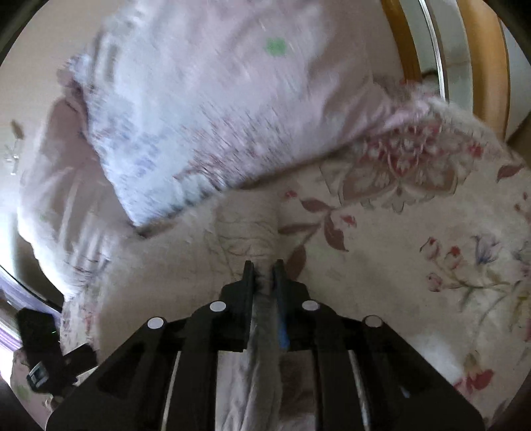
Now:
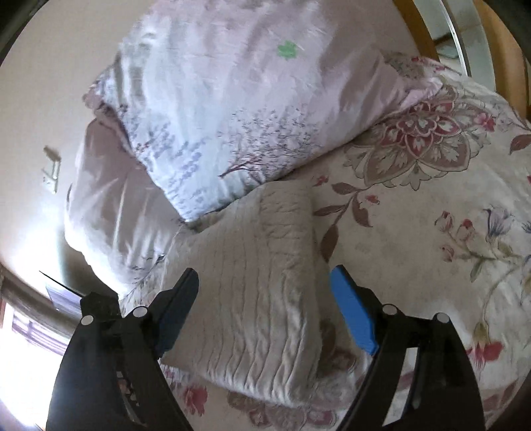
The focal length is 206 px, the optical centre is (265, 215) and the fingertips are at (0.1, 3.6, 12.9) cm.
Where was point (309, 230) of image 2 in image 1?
[273, 249]
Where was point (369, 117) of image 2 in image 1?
[351, 131]
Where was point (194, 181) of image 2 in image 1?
[148, 181]
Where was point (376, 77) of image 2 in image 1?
[364, 93]
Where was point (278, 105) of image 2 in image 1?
[254, 104]
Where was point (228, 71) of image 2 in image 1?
[207, 60]
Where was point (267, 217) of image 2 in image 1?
[226, 229]
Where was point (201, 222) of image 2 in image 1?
[151, 228]
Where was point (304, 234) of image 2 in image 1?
[269, 252]
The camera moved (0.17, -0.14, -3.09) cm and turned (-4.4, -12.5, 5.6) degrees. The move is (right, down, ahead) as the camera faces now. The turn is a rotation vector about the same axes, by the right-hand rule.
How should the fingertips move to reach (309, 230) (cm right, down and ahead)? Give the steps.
Same point in image 1: (273, 249)
Lens distortion: small
Without the rotation = (273, 249) rotated by (4.4, 12.5, -5.6) degrees = (321, 231)
Disparity in x = 321 - 309 = 12 px
Pixels from centre = 321 - 265 = 56 px
Depth = (focal length * move right - pixels from centre * move ahead) / disparity = (206 * 0.17 - 56 * (-3.09)) / 12 = (35.02 - (-173.04)) / 12 = 208.06 / 12 = 17.3 cm
Right of the camera = (x - centre x) * depth / focal length = (309 - 265) * 17.3 / 206 = 3.7 cm
Down from the camera = (y - centre y) * depth / focal length = (230 - 215) * 17.3 / 206 = 1.3 cm
Offset = (right, down, depth) - fingertips = (3.7, 1.3, 17.3) - (0.1, 3.6, 12.9) = (3.6, -2.3, 4.4) cm
Is that point where the fingertips would close? no
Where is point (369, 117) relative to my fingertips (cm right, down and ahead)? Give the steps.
Same point in image 1: (351, 131)
Lens distortion: too large to triangulate
Depth by eye ~ 19.0 cm
Right of the camera ~ 11.7 cm
Down from the camera ~ -11.0 cm
Offset = (right, down, depth) - fingertips = (11.7, -11.0, 19.0) - (0.1, 3.6, 12.9) = (11.6, -14.6, 6.1) cm
Is that point where the fingertips would close? no
